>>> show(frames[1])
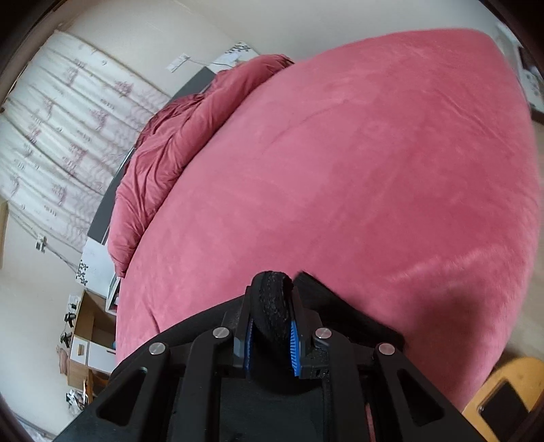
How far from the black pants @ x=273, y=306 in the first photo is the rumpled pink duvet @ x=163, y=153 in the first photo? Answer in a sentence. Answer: The distance is about 114.6 cm.
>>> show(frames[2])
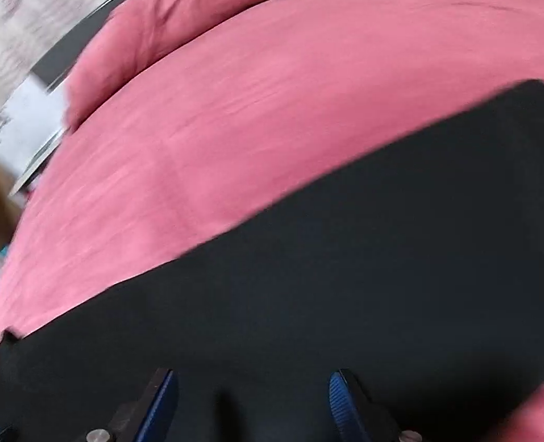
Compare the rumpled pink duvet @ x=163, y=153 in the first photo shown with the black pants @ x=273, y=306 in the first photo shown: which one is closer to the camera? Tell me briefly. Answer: Looks like the black pants.
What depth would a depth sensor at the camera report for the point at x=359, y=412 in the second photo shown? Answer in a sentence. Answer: That's 8.5 cm.
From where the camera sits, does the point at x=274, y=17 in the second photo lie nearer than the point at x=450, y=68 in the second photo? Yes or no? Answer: no
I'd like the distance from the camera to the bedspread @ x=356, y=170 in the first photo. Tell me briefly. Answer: Close to 24.4 cm.
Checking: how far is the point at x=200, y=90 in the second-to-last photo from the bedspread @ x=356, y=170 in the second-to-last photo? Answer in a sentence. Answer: The distance is about 186.7 cm.
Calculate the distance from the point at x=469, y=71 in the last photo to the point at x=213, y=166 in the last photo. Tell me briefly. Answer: About 28.9 cm.
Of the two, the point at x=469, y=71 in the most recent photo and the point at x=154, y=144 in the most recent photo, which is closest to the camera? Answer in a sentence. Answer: The nearer one is the point at x=469, y=71 in the most recent photo.
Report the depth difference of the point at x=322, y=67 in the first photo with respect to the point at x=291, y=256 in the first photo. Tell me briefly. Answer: Roughly 28.2 cm farther from the camera.
